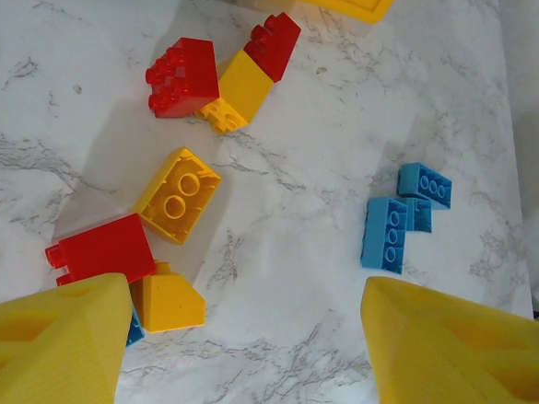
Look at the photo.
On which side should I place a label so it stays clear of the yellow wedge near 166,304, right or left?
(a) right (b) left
a
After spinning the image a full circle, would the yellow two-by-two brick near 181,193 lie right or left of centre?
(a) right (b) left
b
